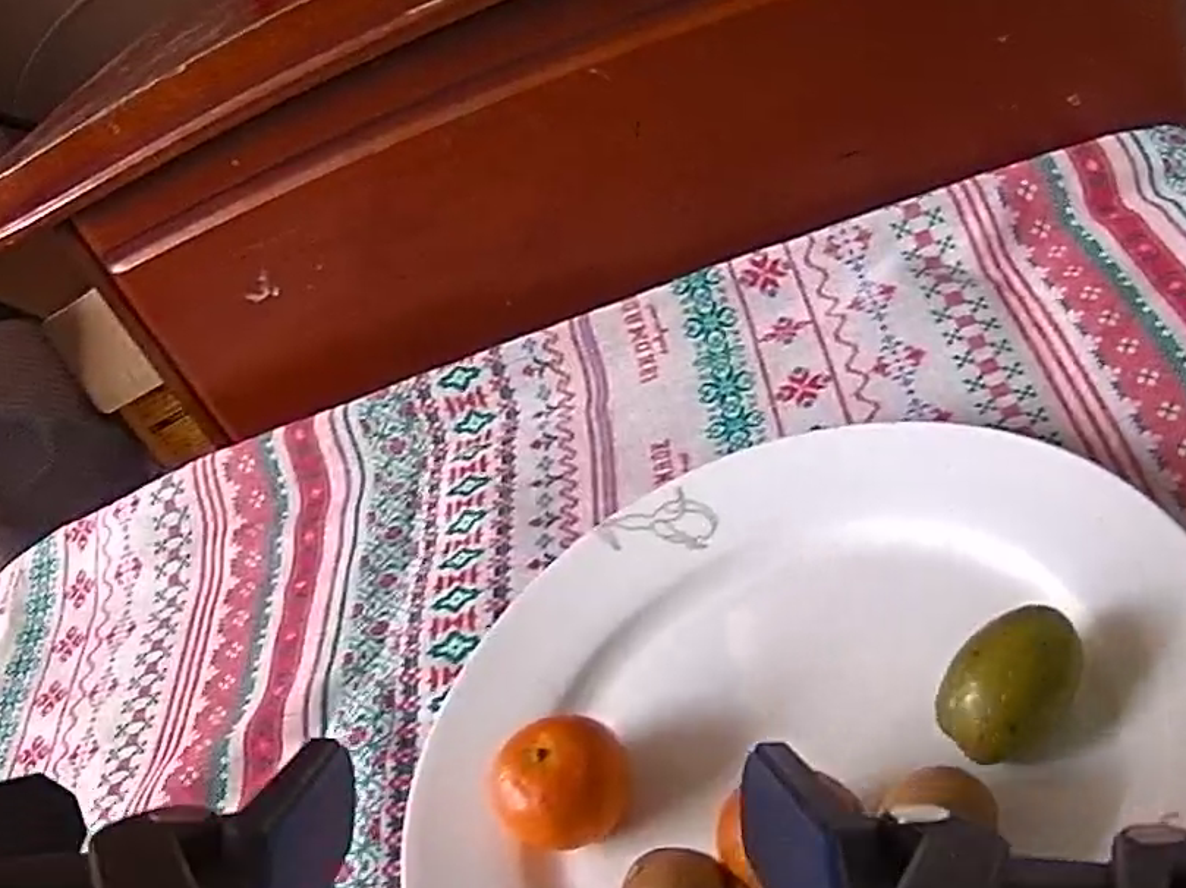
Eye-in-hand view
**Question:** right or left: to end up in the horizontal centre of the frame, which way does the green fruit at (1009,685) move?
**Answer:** left

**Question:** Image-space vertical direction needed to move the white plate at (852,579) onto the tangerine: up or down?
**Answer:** down

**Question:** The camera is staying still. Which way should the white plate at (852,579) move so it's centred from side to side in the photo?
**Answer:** left

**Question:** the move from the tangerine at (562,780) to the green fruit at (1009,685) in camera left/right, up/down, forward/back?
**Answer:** right 92 millimeters; up 25 millimeters; back 32 millimeters

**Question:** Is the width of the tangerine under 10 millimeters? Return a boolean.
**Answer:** false

